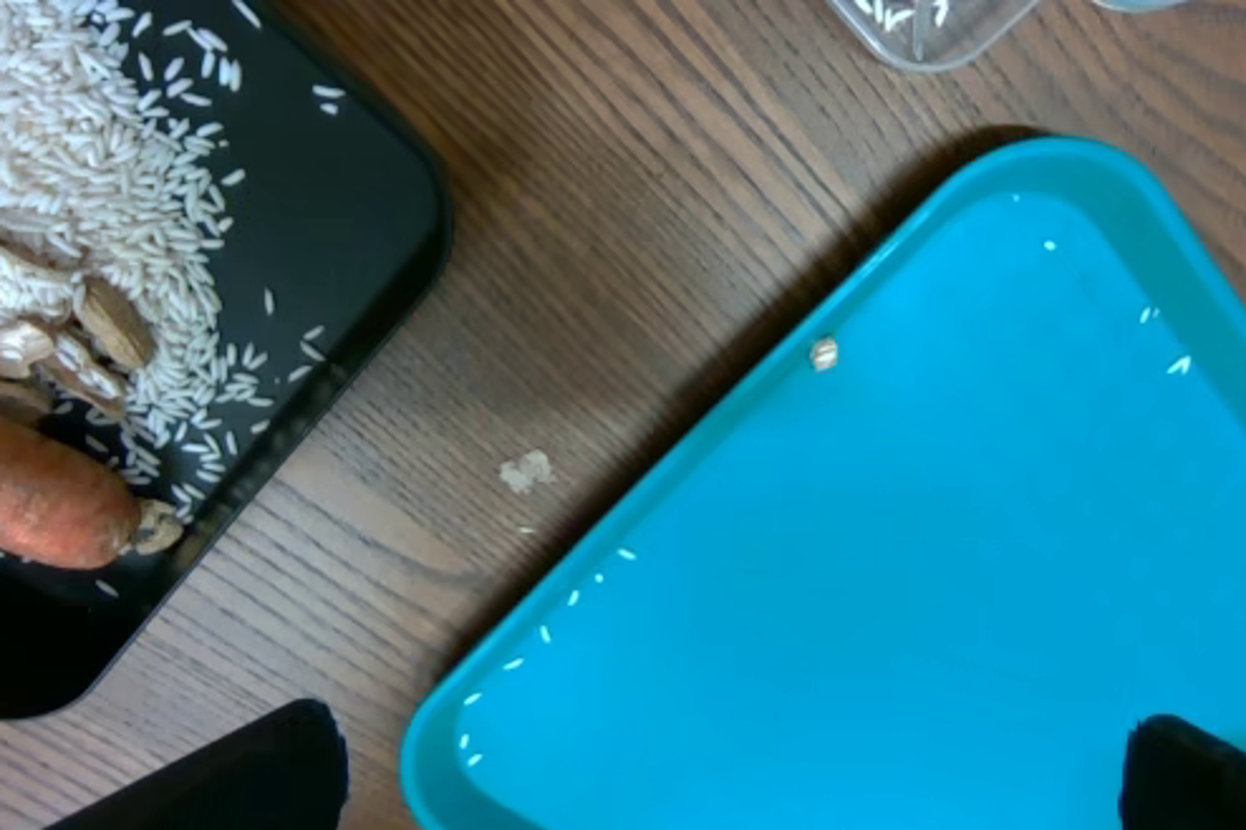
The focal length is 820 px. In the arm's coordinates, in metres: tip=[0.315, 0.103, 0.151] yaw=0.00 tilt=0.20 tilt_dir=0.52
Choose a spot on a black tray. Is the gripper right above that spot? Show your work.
Black tray: pixel (329, 228)
Spot straight below the gripper: (641, 383)
Gap right in the picture ≈ -0.080 m
Gap up in the picture ≈ 0.045 m
Picture right, in the arm's axes = (cos(yaw), sin(yaw)) = (cos(0.00), sin(0.00)) = (1.000, 0.000)
Picture up, in the arm's axes = (-sin(yaw), cos(yaw)) = (0.000, 1.000)
Move = gap right × picture right + gap up × picture up = -0.080 × (1.000, 0.000) + 0.045 × (0.000, 1.000) = (-0.080, 0.045) m
New position = tip + move = (0.315, 0.103) + (-0.080, 0.045) = (0.235, 0.148) m
Distance to move = √((-0.080)² + 0.045²) = 0.092 m
Lined up (within 0.02 m)? 0.092 ≥ 0.02, so no
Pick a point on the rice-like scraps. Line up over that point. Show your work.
Rice-like scraps: pixel (79, 152)
Spot straight below the gripper: (641, 383)
Gap right in the picture ≈ -0.132 m
Gap up in the picture ≈ 0.063 m
Picture right, in the arm's axes = (cos(yaw), sin(yaw)) = (cos(0.00), sin(0.00)) = (1.000, 0.000)
Picture up, in the arm's axes = (-sin(yaw), cos(yaw)) = (0.000, 1.000)
Move = gap right × picture right + gap up × picture up = -0.132 × (1.000, 0.000) + 0.063 × (0.000, 1.000) = (-0.132, 0.063) m
New position = tip + move = (0.315, 0.103) + (-0.132, 0.063) = (0.183, 0.166) m
Distance to move = √((-0.132)² + 0.063²) = 0.146 m
Lined up before moving (within 0.02 m)? 0.146 ≥ 0.02, so no
